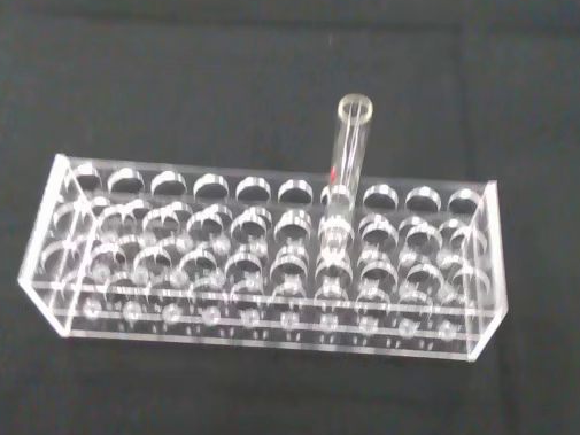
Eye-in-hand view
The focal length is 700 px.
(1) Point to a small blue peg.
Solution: I don't see a small blue peg.
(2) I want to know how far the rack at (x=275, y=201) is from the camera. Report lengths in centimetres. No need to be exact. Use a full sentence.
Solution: The rack at (x=275, y=201) has a depth from the camera of 40cm.
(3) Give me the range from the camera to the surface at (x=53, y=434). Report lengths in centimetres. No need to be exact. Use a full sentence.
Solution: The range from the camera to the surface at (x=53, y=434) is 39cm.
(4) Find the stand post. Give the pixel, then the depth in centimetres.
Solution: I can't find the stand post in this picture.
